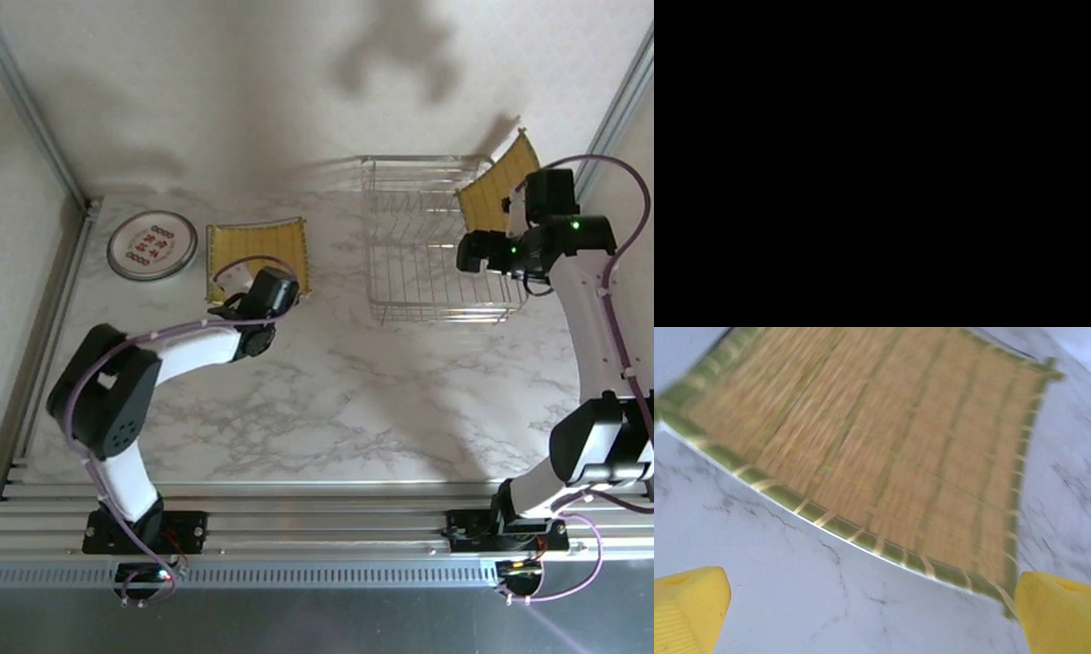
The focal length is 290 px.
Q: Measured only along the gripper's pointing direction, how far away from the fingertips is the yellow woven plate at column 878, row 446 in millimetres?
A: 103 millimetres in the pointing direction.
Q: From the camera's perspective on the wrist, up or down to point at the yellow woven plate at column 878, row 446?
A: That's a move up.
